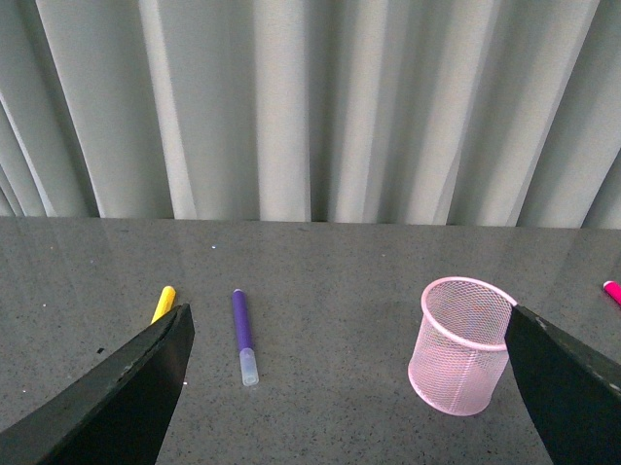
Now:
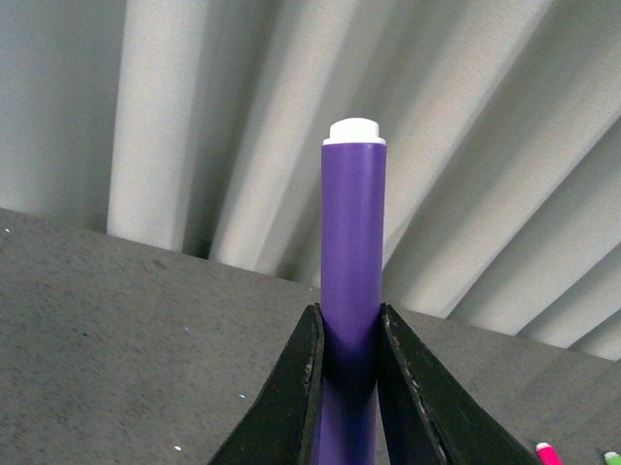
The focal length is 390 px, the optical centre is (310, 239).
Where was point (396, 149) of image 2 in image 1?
[436, 109]
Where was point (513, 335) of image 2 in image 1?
[578, 227]
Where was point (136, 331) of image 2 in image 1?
[305, 262]
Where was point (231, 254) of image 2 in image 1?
[344, 214]
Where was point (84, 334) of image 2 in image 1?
[278, 267]
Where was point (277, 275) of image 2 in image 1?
[379, 222]
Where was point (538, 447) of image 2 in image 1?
[604, 285]
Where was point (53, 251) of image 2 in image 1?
[241, 234]
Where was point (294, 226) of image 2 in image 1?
[381, 183]
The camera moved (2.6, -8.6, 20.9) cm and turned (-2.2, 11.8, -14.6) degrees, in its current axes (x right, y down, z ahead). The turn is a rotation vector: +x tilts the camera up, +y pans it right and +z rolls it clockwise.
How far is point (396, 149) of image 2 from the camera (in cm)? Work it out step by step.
Match in image 1: (436, 109)
Lens distortion: small
Without the rotation = (436, 109) rotated by (2.2, -11.8, 14.6) degrees = (382, 124)
Disparity in y = 124 - 149 = -25 px
Pixels from centre = 124 - 239 = -115 px
Depth = (focal length · move down - pixels from centre · move ahead) / disparity = (390 · (-8.6) - (-115) · 20.9) / (-25) = (-3354 - (-2403.5)) / (-25) = -950.5 / (-25) = 38.0 cm
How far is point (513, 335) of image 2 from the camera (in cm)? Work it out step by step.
Match in image 1: (578, 227)
Lens distortion: small
Without the rotation = (578, 227) rotated by (2.2, -11.8, 14.6) degrees = (471, 265)
Disparity in y = 265 - 335 = -70 px
Pixels from centre = 265 - 239 = 26 px
Depth = (focal length · move down - pixels from centre · move ahead) / disparity = (390 · (-8.6) - 26 · 20.9) / (-70) = (-3354 - 543.4) / (-70) = -3897.4 / (-70) = 55.7 cm
